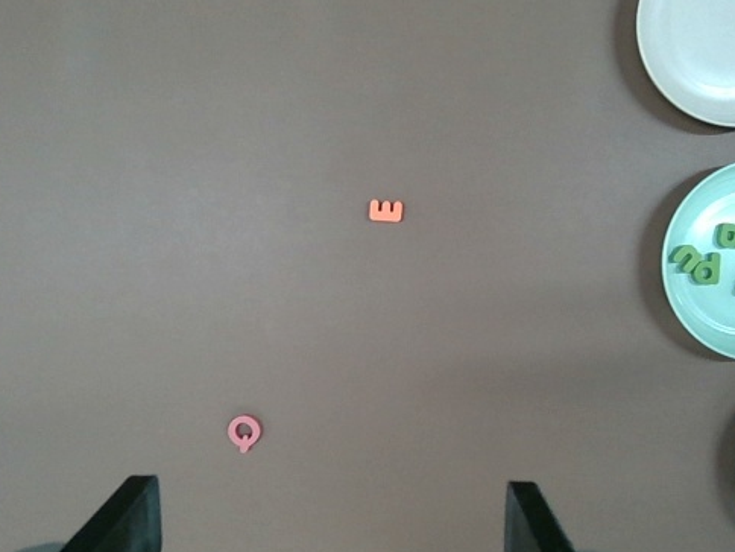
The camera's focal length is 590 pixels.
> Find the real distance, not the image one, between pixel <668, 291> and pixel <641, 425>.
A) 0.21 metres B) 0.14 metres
B)
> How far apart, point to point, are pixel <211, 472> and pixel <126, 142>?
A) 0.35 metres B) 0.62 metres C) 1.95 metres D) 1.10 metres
A)
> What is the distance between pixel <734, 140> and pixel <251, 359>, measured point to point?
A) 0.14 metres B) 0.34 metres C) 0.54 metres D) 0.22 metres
C)
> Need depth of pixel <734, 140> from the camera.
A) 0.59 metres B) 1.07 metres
A)
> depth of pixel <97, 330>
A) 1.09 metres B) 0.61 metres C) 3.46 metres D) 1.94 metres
B)
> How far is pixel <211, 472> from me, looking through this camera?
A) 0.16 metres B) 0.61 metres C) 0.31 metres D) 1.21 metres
B)
